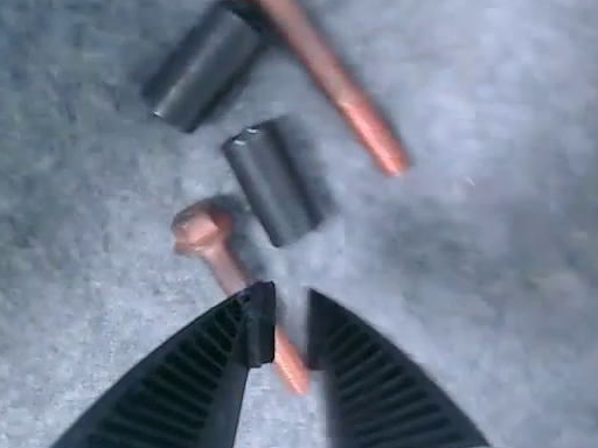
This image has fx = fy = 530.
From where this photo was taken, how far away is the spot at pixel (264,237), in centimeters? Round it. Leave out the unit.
17
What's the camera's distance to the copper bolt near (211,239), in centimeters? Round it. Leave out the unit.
15
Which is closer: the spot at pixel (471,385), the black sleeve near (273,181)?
black sleeve near (273,181)
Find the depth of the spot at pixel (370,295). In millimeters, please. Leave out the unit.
177
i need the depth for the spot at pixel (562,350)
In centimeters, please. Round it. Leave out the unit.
18
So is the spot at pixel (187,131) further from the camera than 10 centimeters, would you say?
yes
